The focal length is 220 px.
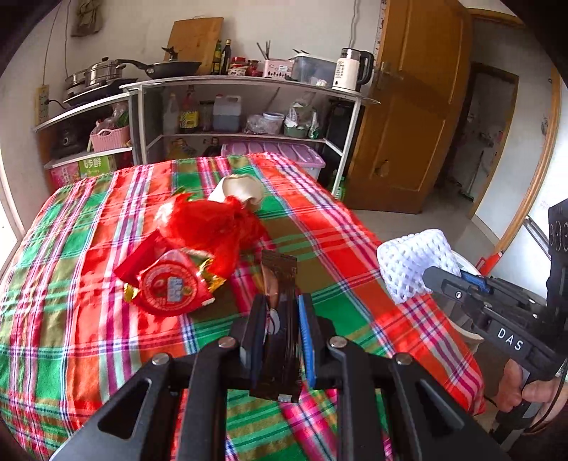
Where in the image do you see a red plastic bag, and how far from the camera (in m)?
(209, 223), 0.147 m

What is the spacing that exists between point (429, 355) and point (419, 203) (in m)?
1.656

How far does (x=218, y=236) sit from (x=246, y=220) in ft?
0.144

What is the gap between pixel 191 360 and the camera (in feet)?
0.230

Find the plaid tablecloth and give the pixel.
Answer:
[89,284]

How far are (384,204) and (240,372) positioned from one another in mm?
1559

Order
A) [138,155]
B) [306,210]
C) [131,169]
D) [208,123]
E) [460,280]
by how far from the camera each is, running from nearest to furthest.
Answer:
[460,280] → [306,210] → [131,169] → [138,155] → [208,123]

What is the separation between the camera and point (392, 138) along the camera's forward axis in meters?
1.082

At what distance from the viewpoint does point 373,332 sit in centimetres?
18.3

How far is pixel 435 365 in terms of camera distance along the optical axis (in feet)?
0.510

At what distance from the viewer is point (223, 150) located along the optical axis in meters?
1.026

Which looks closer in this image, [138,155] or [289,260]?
[289,260]

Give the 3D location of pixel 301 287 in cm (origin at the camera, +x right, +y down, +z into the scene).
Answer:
(2.1, 4.4, 21.7)

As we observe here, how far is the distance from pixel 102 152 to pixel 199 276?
1071mm

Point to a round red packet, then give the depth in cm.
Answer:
(169,285), 14.6 cm

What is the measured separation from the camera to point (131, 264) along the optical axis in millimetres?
165

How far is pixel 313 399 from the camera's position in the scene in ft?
0.437

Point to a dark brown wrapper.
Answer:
(280, 280)

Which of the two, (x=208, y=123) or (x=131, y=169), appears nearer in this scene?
(x=131, y=169)

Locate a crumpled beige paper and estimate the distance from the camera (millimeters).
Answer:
(238,190), 215 millimeters

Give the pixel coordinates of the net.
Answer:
[412,262]

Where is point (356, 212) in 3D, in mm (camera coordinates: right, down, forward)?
(492, -201, 1359)

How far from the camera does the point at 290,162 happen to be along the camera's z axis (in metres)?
0.467
